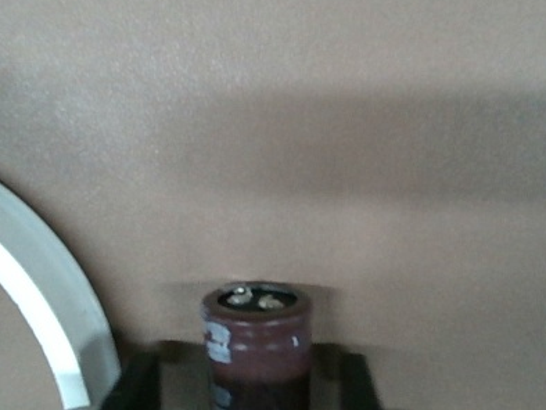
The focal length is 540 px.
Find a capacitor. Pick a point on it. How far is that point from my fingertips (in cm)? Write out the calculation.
Where the fingertips would meet: at (247, 398), depth ~ 16.4 cm
Capacitor: at (257, 322), depth ~ 12.8 cm
Forward = object depth - fingertip depth = 12.8 - 16.4 = -3.6 cm
Right of the fingertips ~ 0.4 cm
Down from the fingertips ~ -3.2 cm
Total distance = sqrt(forward**2 + right**2 + down**2) = sqrt((-3.6)**2 + 0.4**2 + (-3.2)**2) = 4.8 cm
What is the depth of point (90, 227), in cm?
15.6
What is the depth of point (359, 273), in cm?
15.2
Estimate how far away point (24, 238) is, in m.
0.145
